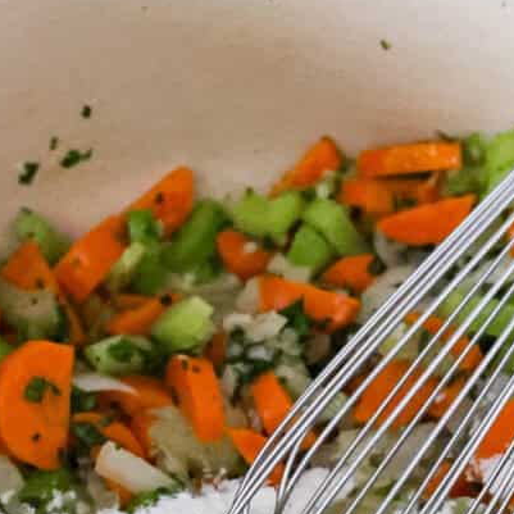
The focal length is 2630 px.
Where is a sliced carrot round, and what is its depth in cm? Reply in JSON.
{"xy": [32, 401], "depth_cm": 46.4}
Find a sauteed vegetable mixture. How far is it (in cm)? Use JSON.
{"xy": [189, 383], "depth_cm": 47.2}
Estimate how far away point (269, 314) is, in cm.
48.6
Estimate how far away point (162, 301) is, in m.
0.493
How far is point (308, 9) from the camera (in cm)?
47.6
